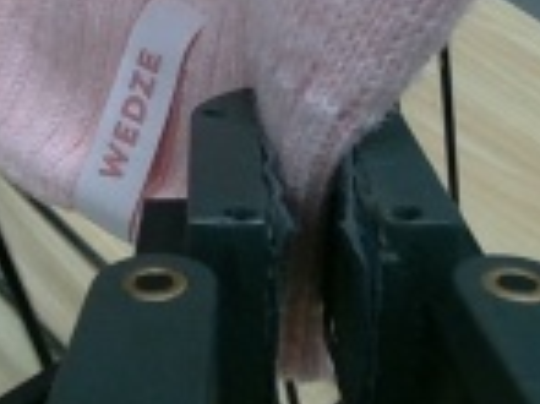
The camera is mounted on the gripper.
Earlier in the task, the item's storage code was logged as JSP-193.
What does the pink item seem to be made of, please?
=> Soft knitted fabric, possibly wool or acrylic.
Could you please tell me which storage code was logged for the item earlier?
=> The storage code logged earlier was JSP-193.
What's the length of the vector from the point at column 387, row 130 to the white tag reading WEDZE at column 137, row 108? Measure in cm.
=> 4.9
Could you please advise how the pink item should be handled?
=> Please hold it gently but securely, and avoid dragging it so that the stitches don't snag.
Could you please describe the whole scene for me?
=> A dark gripper with two jaws is pinching a piece of pink fabric between them. A pale label with lettering hangs from the fabric on the left. Behind it is a light surface that looks like wood, with some thin dark lines crossing the view.
